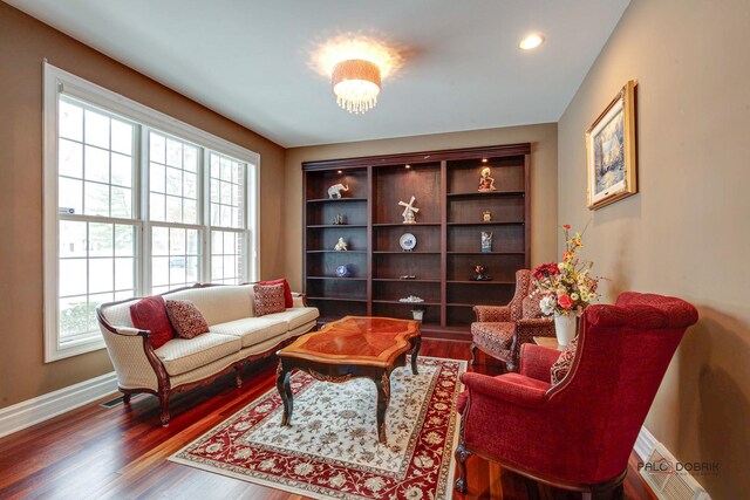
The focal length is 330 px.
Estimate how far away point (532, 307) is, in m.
3.334
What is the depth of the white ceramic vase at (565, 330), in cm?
232.6
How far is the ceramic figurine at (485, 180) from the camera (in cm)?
463.7
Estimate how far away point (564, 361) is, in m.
1.540
